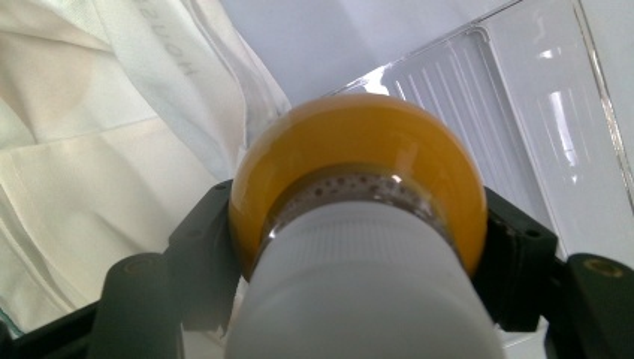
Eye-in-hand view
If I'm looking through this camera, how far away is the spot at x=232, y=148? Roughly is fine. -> 6 in
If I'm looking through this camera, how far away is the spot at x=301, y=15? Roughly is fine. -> 9 in
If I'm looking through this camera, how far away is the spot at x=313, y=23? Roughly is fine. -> 9 in
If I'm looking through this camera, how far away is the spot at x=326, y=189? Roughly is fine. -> 3 in
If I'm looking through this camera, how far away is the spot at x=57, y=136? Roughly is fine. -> 10 in
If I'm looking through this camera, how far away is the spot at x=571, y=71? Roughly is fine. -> 9 in
